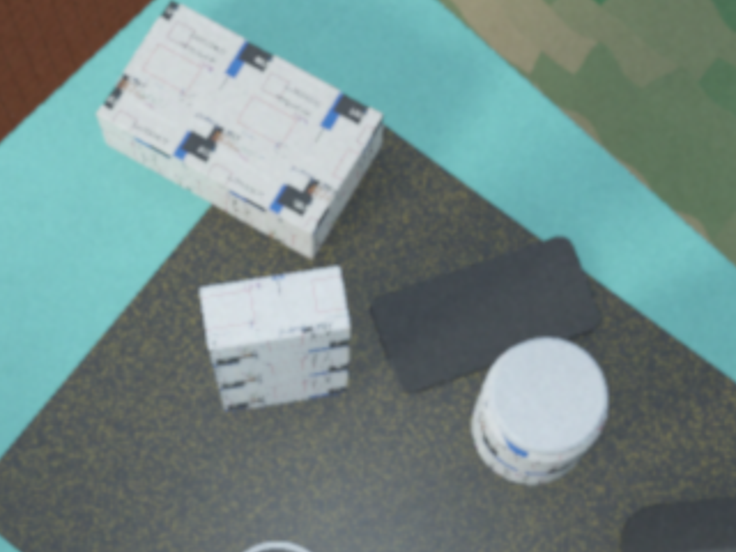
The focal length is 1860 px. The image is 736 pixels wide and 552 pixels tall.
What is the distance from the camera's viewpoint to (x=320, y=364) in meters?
1.149

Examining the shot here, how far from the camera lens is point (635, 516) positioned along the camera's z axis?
3.994ft

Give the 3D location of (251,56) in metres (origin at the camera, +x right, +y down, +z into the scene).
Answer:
(-0.077, -0.146, 1.240)

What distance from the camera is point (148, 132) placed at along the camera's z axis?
1.224 metres

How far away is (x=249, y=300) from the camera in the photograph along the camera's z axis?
107.0cm

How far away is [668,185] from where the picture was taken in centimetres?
197.7

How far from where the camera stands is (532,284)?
49.56 inches

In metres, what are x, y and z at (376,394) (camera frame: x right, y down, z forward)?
(0.005, 0.079, 1.245)

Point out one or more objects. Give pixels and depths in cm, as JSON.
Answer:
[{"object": "phone", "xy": [484, 313], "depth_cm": 125.3}, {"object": "jar", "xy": [539, 410], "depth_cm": 113.1}, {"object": "box", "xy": [279, 339], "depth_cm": 106.6}]

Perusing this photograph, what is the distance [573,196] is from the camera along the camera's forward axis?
1286 mm

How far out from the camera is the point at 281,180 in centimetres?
121.8
